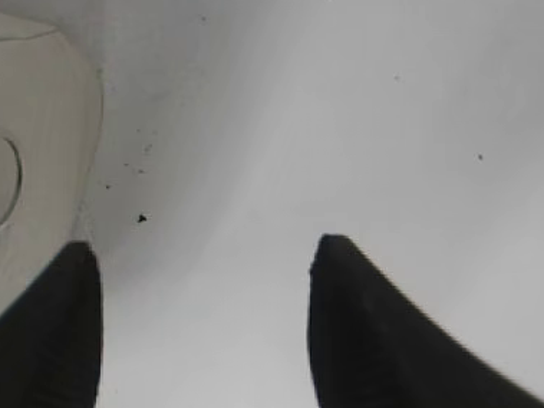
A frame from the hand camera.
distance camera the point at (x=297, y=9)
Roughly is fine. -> Approximately 23 centimeters.
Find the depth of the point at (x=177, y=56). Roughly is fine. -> Approximately 24 centimeters.
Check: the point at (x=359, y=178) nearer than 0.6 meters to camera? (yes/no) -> Yes.
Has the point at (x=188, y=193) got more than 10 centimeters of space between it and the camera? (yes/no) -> Yes.
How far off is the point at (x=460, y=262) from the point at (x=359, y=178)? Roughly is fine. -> Approximately 4 centimeters.
